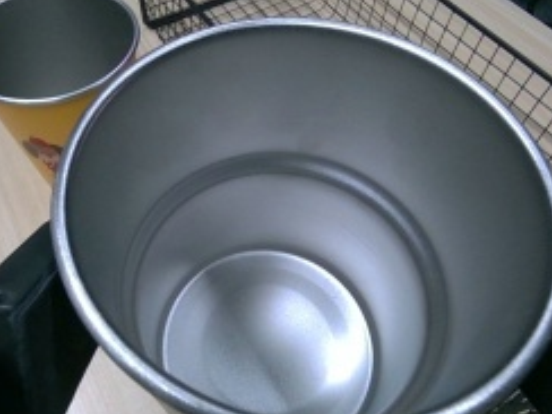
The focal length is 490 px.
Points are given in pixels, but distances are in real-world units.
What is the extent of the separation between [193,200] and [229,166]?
0.012 m

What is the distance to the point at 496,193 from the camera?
0.088 meters

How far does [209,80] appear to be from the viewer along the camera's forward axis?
0.308 ft

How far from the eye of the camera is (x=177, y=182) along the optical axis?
10.8 centimetres

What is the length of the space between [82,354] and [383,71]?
0.074m

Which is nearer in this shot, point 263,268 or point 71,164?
point 71,164

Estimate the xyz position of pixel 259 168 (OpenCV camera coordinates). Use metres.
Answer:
(-0.004, -0.009, 0.120)

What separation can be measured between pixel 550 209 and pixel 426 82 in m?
0.031

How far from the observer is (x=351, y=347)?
0.419 feet

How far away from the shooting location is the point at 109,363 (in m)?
0.255

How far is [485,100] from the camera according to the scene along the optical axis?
8.6 cm

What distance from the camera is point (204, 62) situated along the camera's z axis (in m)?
0.091

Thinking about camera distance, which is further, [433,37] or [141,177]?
[433,37]

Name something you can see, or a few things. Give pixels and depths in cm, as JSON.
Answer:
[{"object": "steel cup", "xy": [315, 243], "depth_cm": 13.6}]

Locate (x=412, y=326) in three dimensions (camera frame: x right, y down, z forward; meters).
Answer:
(0.030, 0.026, 0.111)

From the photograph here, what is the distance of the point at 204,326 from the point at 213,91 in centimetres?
6.5

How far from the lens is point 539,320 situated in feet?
0.223

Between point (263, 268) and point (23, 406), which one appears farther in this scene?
point (263, 268)
